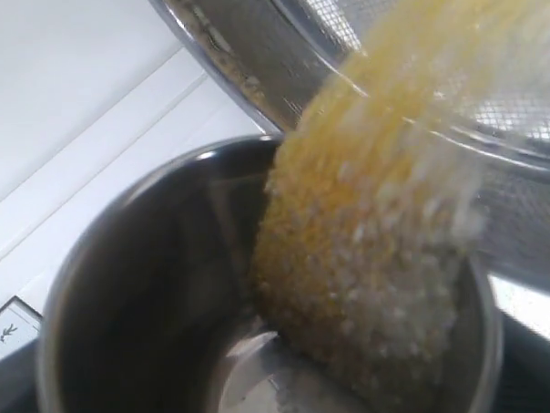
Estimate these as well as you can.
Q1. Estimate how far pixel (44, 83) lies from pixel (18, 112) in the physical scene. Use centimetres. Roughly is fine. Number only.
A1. 6

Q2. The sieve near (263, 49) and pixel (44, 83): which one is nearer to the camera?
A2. sieve near (263, 49)

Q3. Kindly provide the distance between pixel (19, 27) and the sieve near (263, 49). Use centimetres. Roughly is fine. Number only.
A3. 70

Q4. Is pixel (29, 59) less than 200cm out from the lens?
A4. Yes

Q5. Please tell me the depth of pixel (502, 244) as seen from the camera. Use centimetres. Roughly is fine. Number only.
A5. 13

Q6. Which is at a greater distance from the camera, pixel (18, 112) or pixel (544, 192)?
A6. pixel (18, 112)

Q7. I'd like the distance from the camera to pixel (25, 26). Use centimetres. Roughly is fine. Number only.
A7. 71

